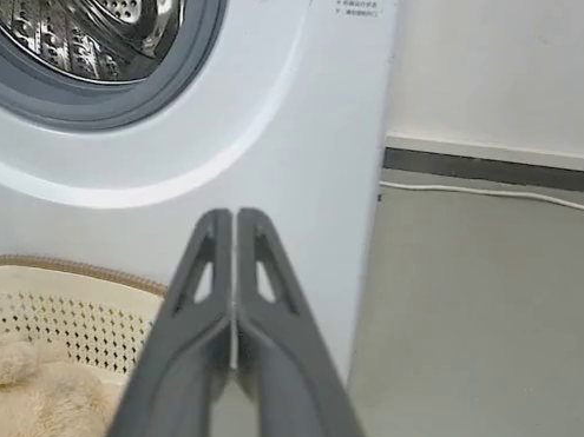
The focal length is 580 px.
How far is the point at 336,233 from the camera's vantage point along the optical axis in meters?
0.53

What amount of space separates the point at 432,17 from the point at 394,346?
51.8cm

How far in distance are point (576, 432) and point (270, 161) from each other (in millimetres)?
468

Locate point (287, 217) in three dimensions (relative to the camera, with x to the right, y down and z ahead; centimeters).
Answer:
(-0.5, -0.2, 52.8)

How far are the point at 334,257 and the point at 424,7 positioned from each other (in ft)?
1.82

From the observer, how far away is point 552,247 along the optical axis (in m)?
0.94

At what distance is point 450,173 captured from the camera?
1.08m

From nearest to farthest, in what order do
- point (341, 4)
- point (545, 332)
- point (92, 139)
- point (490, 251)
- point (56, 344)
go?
point (341, 4)
point (92, 139)
point (56, 344)
point (545, 332)
point (490, 251)

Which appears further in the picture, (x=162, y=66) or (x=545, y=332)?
(x=545, y=332)

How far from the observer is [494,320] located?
81.1 cm

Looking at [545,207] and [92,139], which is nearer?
[92,139]

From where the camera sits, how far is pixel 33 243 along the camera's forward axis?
63.0 cm

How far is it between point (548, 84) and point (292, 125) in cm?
64.7

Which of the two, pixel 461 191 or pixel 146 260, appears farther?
pixel 461 191

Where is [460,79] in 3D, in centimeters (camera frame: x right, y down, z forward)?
(27.4, -23.2, 98.3)

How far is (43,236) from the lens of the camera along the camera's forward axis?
619 mm

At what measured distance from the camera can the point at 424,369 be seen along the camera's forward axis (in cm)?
74.2

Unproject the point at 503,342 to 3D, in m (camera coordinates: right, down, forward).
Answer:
(0.266, 0.156, 0.784)

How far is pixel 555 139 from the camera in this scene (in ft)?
3.32

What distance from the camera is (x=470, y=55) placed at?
95.8cm

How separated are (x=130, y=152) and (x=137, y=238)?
0.09m

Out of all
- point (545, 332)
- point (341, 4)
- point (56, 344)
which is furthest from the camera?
point (545, 332)

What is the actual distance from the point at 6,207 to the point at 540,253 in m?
0.76
